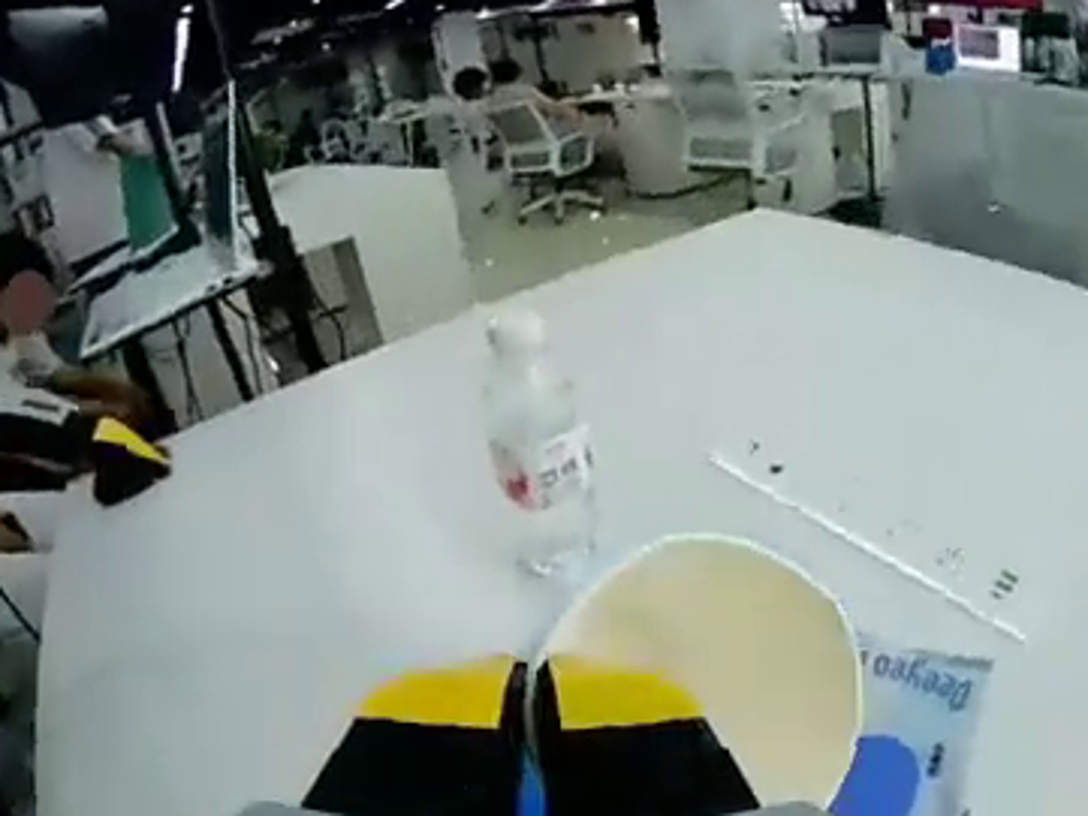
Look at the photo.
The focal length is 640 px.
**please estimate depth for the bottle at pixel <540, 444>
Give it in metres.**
It's roughly 0.364m from the lens.

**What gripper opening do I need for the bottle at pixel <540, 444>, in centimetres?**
Probably around 5.8cm.

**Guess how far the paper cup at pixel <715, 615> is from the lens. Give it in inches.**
It's roughly 4.9in from the lens.

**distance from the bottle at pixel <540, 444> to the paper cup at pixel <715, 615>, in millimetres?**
Just about 242mm.

